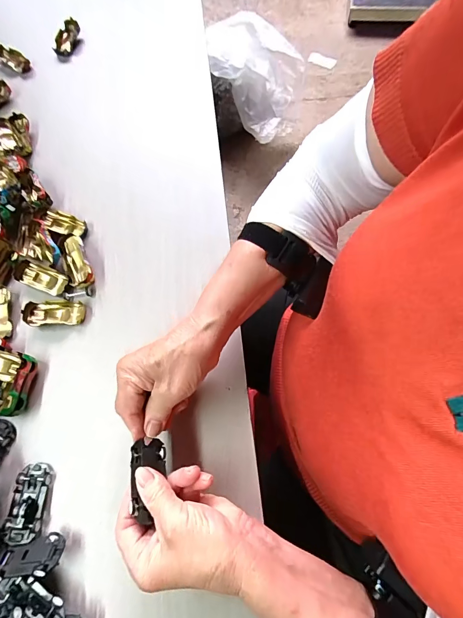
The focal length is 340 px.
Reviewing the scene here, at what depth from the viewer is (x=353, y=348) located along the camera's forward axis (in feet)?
0.715

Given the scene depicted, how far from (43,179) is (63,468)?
0.365 m

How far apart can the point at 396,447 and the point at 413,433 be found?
0.015 meters

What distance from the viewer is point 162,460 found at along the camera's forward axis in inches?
11.89

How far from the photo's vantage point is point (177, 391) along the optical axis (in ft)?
0.933

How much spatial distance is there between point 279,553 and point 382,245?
9.35 inches

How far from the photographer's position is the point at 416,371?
0.182m

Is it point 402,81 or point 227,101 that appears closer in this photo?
point 402,81

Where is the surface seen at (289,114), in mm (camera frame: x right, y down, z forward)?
(246, -820, 1437)

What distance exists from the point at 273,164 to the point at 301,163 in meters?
1.202

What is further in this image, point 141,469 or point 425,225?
point 141,469

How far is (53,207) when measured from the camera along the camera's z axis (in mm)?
442

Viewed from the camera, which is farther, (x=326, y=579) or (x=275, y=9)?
(x=275, y=9)

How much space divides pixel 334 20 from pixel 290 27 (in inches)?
8.81

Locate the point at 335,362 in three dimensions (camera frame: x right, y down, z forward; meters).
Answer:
(0.074, 0.038, 0.241)

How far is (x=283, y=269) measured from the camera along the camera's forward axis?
31.3 cm

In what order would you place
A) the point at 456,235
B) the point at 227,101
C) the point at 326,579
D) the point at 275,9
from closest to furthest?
the point at 456,235
the point at 326,579
the point at 227,101
the point at 275,9

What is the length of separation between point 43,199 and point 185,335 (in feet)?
0.955

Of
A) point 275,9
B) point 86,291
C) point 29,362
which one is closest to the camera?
point 29,362

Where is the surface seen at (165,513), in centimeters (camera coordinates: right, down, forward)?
(-5.0, 15.4, 25.6)

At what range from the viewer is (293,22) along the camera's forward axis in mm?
1786

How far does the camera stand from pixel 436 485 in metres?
0.171

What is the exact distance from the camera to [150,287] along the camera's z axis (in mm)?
408
